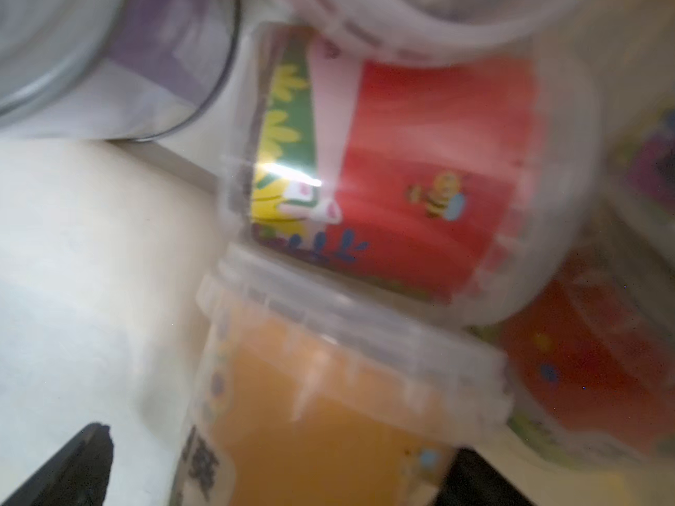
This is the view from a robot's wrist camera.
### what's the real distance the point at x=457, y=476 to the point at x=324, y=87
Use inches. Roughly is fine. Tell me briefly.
The distance is about 3 inches.

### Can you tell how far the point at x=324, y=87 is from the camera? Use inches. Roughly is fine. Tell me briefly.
3 inches, roughly.

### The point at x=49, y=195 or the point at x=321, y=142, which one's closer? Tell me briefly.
Should be the point at x=321, y=142.

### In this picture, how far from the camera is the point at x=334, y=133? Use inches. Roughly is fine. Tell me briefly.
It's about 3 inches away.

